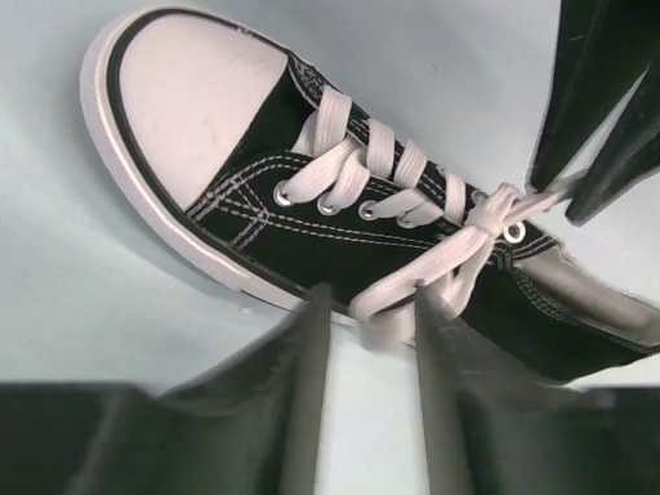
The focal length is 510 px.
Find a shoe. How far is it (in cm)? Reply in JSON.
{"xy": [262, 174], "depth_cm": 17.6}
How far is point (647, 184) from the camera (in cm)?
33.8
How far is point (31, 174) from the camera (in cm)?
18.0
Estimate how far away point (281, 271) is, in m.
0.189
